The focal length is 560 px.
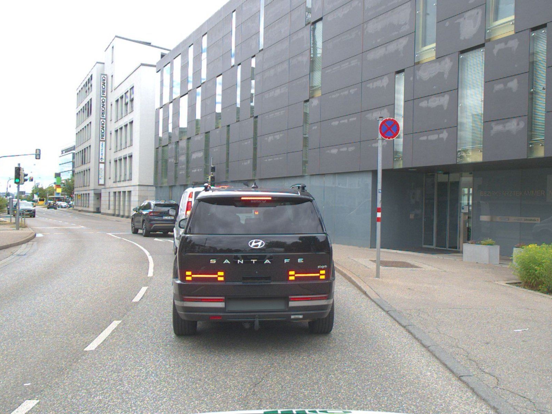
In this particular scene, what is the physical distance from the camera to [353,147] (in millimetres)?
21629

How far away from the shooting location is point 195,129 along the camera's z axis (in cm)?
3914

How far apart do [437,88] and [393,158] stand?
289 cm

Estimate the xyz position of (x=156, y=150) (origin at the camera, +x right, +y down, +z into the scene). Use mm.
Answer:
(-10390, -4636, 48441)

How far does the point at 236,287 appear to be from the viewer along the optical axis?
5843mm

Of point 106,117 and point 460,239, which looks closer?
point 460,239

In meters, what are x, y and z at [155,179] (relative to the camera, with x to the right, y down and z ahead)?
(-10.57, -2.32, 48.90)

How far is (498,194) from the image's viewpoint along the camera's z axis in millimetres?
18946

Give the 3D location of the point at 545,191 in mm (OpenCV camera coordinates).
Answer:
(8500, -454, 17539)

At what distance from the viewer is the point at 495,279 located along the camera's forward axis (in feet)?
38.0

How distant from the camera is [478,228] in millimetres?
19569

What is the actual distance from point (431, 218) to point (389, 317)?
15.0 metres

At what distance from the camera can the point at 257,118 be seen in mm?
30092

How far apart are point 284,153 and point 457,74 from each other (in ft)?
37.6

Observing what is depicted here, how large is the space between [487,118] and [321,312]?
11.7 meters

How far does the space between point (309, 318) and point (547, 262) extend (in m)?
6.48

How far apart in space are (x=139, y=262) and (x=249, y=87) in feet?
58.3

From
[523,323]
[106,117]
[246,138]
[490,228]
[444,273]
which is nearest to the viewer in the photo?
[523,323]

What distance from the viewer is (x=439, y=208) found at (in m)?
21.1

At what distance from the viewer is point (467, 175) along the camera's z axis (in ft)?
67.6

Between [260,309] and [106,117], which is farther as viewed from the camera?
[106,117]

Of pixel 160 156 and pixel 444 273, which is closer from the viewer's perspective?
pixel 444 273

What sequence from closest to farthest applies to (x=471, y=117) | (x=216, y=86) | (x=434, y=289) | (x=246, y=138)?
(x=434, y=289) < (x=471, y=117) < (x=246, y=138) < (x=216, y=86)
